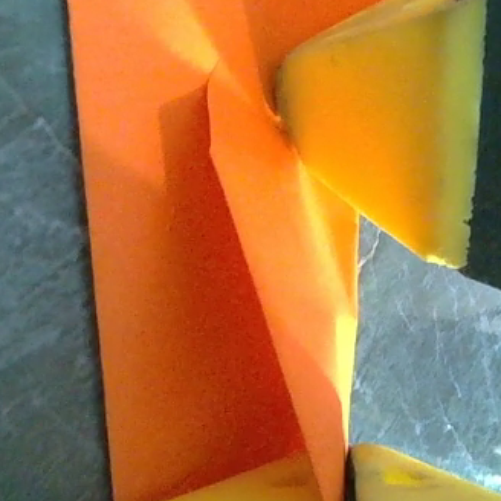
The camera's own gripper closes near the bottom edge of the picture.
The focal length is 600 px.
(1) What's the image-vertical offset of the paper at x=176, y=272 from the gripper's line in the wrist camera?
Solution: 3.5 centimetres up
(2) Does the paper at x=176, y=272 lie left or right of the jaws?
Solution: Left
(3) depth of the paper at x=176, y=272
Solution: 8.0 centimetres
